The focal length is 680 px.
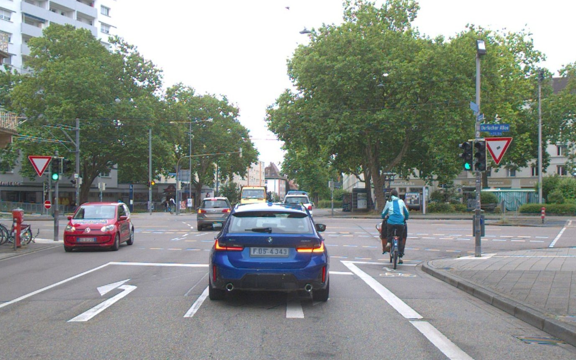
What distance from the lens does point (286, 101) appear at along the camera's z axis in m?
66.1

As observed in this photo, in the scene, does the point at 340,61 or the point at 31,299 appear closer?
the point at 31,299

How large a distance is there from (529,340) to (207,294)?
5223 millimetres

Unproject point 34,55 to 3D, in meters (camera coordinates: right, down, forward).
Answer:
(-29.46, -13.84, 79.71)

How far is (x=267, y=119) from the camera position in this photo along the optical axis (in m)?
65.5

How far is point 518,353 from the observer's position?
6891 mm

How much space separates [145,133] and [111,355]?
7502 cm

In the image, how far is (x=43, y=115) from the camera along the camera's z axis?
8063 cm

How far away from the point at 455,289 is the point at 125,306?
18.6 ft

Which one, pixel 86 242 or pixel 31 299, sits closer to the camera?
pixel 31 299

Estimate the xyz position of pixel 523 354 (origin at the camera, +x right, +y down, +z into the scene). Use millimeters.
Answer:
(2421, 1704, 6853)

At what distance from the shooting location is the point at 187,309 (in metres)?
9.40

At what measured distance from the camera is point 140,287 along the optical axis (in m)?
12.3

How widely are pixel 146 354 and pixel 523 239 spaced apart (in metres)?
21.5

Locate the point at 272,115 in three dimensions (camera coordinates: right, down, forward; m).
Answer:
(-1.48, -5.85, 64.19)

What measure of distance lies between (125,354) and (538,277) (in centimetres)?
846

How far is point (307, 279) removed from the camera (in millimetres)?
9263

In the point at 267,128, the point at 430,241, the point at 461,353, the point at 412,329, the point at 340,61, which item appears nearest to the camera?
the point at 461,353

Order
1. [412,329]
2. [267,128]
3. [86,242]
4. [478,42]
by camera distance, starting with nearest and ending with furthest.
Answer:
[412,329] < [478,42] < [86,242] < [267,128]

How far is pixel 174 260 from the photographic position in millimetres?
17662

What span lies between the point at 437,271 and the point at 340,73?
154 ft

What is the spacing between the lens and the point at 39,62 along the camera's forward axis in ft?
264

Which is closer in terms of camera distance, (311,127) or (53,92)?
(311,127)
